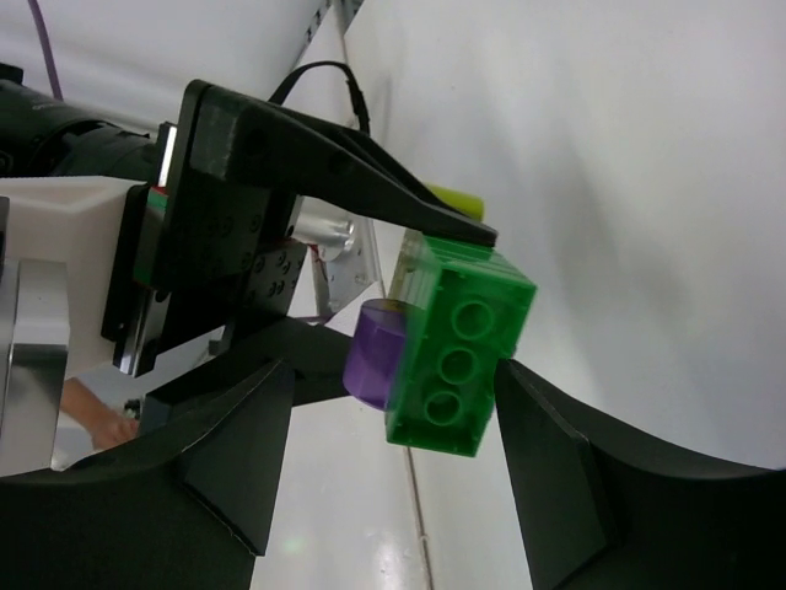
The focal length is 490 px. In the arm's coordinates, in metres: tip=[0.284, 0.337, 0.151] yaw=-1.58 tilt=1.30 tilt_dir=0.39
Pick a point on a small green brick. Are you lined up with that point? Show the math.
Small green brick: pixel (468, 298)
Going straight down, the gripper lands at: (658, 385)
Gap right in the picture ~ 0.018 m (measured parallel to the ground, though from here the point appears left of the landing spot)
Gap up in the picture ~ 0.022 m
Picture right, in the arm's axes = (cos(yaw), sin(yaw)) = (cos(-1.58), sin(-1.58)) = (-0.009, -1.000)
Picture up, in the arm's axes = (-sin(yaw), cos(yaw)) = (1.000, -0.009)
Move = gap right * picture right + gap up * picture up = 0.018 * (-0.009, -1.000) + 0.022 * (1.000, -0.009) = (0.022, -0.018) m
Goal = tip + move = (0.284, 0.337) + (0.022, -0.018) = (0.306, 0.319) m
Length of the move = sqrt(0.022**2 + (-0.018)**2) = 0.028 m
Lined up (within 0.02 m)? 0.028 >= 0.02, so no
